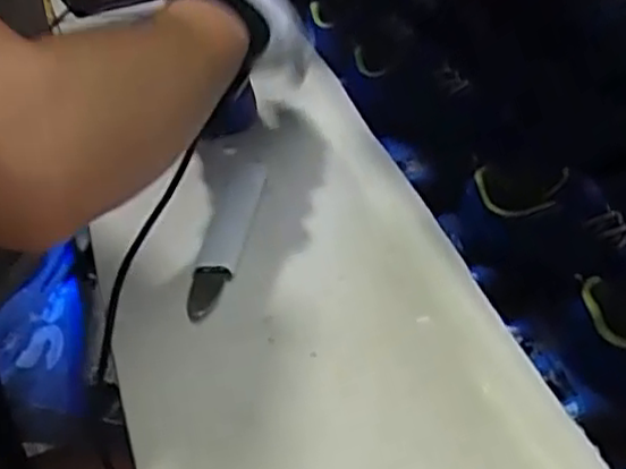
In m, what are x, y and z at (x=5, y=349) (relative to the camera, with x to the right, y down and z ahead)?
(-0.259, 0.097, 0.675)

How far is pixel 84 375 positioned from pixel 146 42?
373 mm

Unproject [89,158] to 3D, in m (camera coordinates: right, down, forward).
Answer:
(-0.108, -0.037, 0.389)

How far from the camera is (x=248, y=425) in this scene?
452mm

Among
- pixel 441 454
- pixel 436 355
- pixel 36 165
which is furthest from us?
pixel 436 355

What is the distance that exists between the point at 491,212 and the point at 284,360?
237 millimetres

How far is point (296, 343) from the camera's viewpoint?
49.1 centimetres

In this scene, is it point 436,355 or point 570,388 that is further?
point 570,388

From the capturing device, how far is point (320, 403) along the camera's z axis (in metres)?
0.46

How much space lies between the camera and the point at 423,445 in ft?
1.47

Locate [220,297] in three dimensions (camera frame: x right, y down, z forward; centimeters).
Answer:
(-6.0, 4.1, 52.3)

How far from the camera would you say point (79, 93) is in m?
0.38

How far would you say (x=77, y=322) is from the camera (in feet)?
2.37

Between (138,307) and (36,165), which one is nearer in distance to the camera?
(36,165)

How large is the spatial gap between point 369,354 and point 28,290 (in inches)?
13.78

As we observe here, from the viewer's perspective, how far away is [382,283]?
1.771 ft

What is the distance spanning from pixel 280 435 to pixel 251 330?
0.08m

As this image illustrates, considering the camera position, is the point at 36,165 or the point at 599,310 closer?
the point at 36,165

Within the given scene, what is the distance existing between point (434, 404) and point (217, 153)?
290mm

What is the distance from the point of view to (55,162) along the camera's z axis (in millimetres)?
390

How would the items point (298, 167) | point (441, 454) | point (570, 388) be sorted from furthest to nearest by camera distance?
point (298, 167)
point (570, 388)
point (441, 454)

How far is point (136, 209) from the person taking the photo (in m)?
0.49

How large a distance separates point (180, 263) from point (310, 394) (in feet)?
0.45
